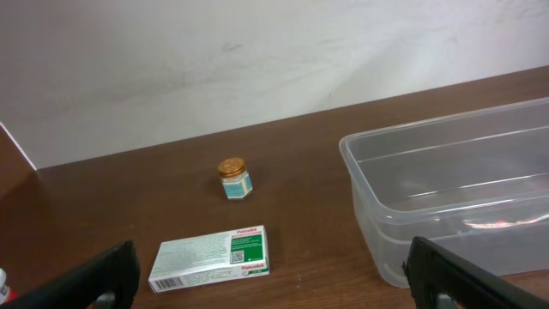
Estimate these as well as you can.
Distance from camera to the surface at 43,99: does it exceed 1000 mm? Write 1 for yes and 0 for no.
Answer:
0
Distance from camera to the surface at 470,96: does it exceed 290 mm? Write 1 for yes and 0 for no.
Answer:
1
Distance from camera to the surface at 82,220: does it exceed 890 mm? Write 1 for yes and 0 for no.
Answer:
0
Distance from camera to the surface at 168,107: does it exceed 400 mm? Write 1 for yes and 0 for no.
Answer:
1
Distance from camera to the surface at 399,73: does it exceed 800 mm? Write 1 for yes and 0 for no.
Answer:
0
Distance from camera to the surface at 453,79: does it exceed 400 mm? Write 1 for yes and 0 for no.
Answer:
1
